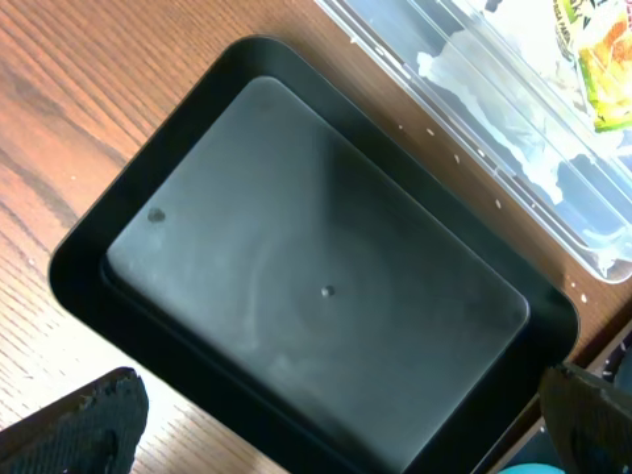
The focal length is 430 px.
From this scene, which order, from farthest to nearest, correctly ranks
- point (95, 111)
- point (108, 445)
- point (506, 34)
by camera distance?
point (95, 111)
point (506, 34)
point (108, 445)

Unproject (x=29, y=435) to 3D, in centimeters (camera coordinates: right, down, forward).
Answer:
(-4.3, 3.0, 6.6)

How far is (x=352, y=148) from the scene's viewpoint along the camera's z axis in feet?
0.910

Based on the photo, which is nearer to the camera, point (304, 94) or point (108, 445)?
point (108, 445)

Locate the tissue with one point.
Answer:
(494, 91)

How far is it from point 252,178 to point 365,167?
0.073 metres

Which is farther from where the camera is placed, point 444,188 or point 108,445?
point 444,188

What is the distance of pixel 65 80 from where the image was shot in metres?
0.267

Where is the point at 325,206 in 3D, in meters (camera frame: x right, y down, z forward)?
(0.007, -0.020, 0.279)

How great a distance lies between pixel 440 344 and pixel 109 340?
0.675ft

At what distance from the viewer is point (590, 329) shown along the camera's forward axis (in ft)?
0.973

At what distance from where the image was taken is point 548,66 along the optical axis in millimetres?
251

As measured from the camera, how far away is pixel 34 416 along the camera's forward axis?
0.234 feet

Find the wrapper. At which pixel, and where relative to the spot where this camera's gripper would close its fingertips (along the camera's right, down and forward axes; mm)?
(622, 53), offset (171, -140, 138)

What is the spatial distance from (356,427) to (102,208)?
212mm

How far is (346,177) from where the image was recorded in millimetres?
279

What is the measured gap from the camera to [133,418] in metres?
0.093

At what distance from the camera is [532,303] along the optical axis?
28.8cm

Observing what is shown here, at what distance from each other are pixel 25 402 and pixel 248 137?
0.220 m
